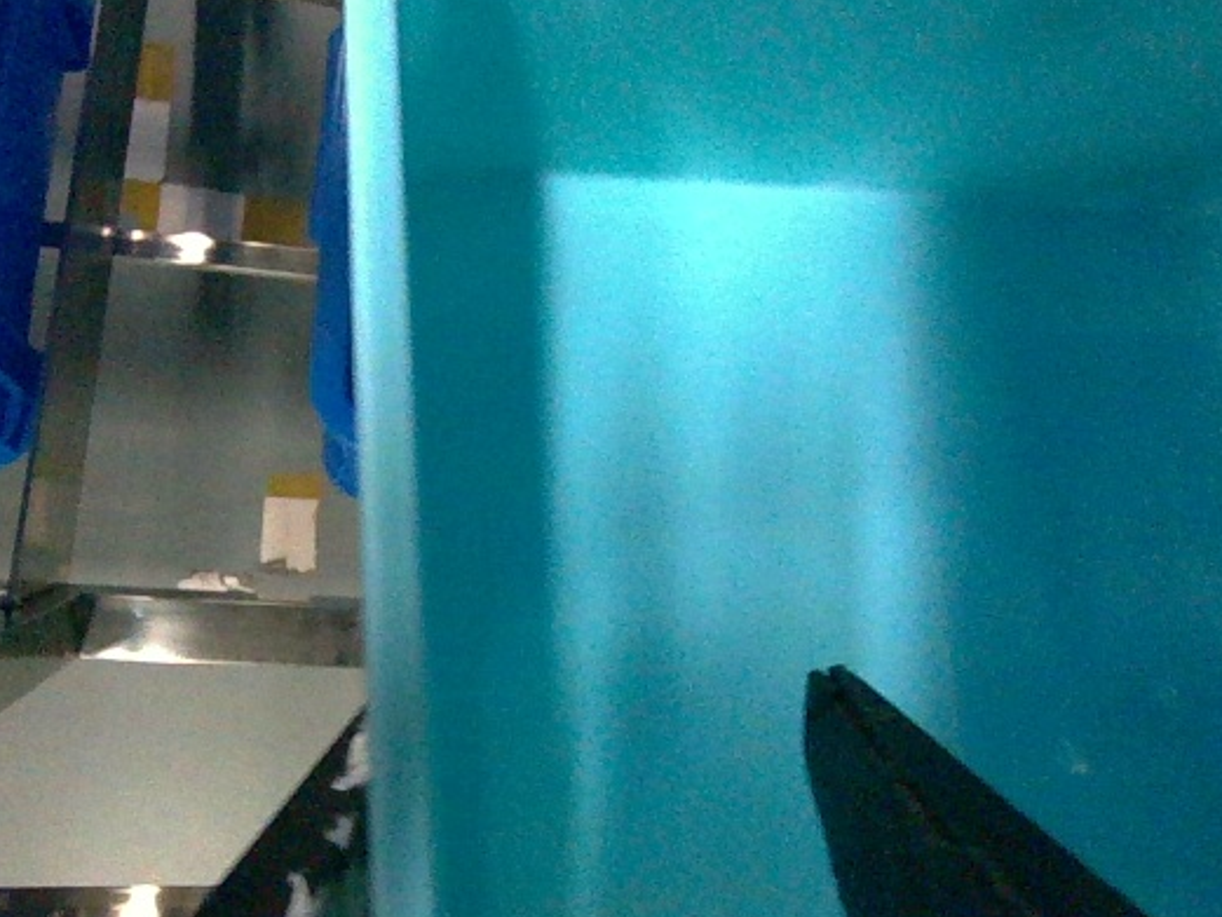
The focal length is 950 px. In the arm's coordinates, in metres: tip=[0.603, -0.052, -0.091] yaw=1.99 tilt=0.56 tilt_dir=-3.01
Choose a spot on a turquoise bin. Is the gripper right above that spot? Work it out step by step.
Turquoise bin: pixel (810, 256)
Where the gripper would land: (521, 627)
Gap right in the image: about 0.060 m
Gap up in the image: about 0.068 m
Image right, in the arm's axes = (cos(yaw), sin(yaw)) = (cos(1.99), sin(1.99)) = (-0.407, 0.913)
Image up, in the arm's axes = (-sin(yaw), cos(yaw)) = (-0.913, -0.407)
Move = gap right * image right + gap up * image up = 0.060 * (-0.407, 0.913) + 0.068 * (-0.913, -0.407) = (-0.087, 0.027) m
New position = tip + move = (0.603, -0.052) + (-0.087, 0.027) = (0.516, -0.025) m
Length of the move = sqrt((-0.087)^2 + 0.027^2) = 0.091 m
Lined up (within 0.02 m)? 0.091 >= 0.02, so no
